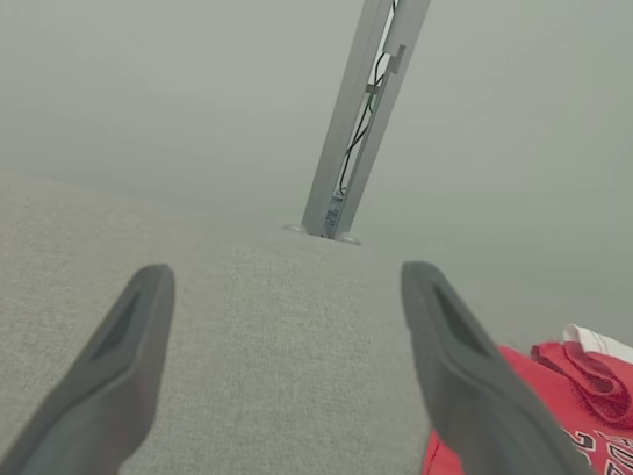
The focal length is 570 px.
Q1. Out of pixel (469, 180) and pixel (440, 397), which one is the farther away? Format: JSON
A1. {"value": "pixel (469, 180)"}

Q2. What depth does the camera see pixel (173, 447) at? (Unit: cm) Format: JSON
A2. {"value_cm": 25.2}

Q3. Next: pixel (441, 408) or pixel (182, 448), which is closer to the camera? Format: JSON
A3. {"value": "pixel (441, 408)"}

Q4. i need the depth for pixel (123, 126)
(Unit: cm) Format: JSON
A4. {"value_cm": 72.1}

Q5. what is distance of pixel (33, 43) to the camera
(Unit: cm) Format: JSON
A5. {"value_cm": 66.8}

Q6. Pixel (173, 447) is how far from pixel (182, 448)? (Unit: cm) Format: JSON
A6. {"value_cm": 0.4}

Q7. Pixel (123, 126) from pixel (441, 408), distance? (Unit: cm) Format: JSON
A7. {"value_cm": 70.8}

